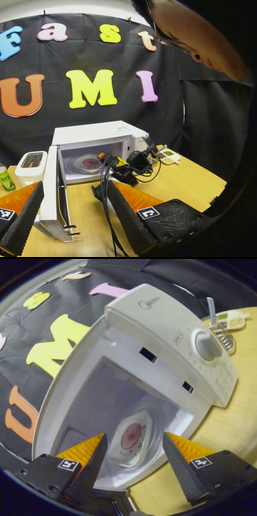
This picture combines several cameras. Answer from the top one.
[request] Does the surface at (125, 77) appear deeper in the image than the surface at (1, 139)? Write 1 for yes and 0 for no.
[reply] 1
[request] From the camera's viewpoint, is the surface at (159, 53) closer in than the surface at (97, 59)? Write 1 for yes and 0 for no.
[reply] 0
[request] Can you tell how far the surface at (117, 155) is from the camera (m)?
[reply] approx. 0.585 metres
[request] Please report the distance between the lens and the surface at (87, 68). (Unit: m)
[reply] approx. 0.726 metres
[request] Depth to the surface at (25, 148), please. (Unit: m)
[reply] approx. 0.558 metres
